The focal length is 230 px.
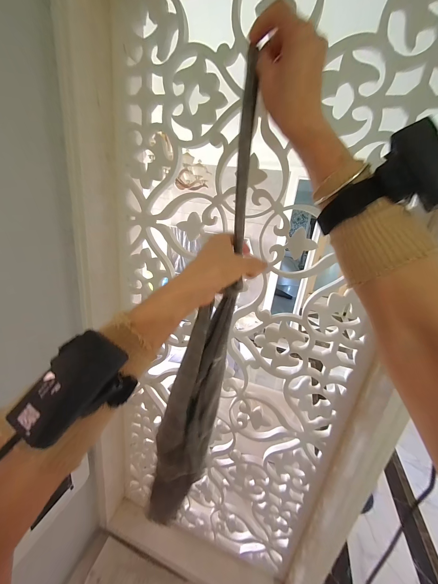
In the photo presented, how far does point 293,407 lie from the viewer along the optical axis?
50.3 cm

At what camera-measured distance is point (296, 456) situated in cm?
53.2

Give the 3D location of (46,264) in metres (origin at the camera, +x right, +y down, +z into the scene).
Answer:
(-0.304, -0.049, 0.410)

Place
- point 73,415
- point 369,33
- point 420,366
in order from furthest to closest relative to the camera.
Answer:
point 369,33 → point 420,366 → point 73,415

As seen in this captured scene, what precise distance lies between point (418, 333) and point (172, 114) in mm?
472

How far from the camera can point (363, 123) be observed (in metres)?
0.33

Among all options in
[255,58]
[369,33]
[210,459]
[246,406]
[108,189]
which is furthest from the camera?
[210,459]

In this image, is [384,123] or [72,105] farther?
[72,105]

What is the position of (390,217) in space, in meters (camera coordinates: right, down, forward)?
(0.149, -0.065, 0.203)

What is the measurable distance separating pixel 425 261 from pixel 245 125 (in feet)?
0.80

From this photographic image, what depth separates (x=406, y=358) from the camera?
19.7cm

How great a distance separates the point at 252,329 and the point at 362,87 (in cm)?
40.9

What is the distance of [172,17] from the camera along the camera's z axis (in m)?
0.37

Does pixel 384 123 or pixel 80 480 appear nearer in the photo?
pixel 384 123

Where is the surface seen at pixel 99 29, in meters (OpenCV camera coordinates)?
(-0.192, -0.422, 0.373)

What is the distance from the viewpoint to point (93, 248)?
454 millimetres

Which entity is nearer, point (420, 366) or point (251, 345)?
point (420, 366)

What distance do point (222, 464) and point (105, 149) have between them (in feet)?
2.55

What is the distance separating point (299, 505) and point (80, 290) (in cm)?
72.6

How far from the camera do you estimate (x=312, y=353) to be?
0.45 metres

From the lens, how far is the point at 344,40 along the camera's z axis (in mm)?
311

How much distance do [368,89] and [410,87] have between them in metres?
0.05

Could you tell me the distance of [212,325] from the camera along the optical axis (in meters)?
0.34
